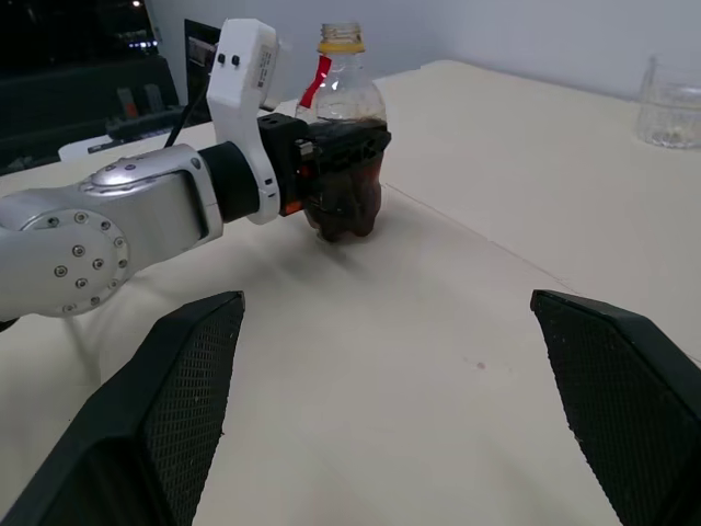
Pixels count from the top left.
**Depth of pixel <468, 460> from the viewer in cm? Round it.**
20

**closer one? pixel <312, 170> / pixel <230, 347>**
pixel <230, 347>

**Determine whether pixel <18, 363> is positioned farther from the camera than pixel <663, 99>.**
no

